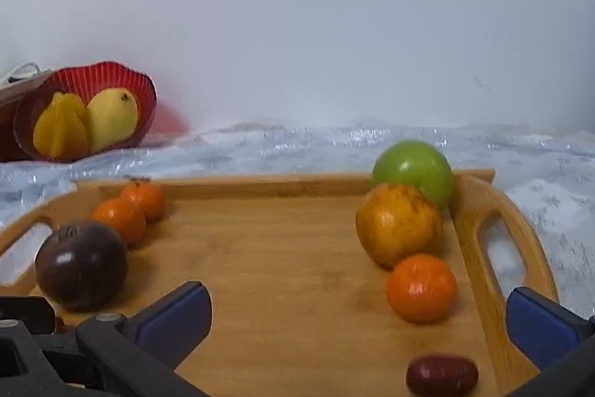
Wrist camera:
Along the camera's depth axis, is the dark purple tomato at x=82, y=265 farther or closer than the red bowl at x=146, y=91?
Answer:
closer
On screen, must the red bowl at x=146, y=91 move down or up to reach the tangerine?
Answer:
down
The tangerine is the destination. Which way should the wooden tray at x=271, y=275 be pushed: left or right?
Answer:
right
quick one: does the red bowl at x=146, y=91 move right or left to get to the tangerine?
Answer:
right
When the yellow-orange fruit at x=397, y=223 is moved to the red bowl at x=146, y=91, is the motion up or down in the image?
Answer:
up
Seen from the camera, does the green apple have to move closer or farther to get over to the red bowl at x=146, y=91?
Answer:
farther
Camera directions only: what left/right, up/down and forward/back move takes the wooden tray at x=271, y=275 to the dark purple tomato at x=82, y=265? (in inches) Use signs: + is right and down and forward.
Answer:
(-4.1, -0.4, -1.9)
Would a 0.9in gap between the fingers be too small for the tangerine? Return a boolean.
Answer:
true
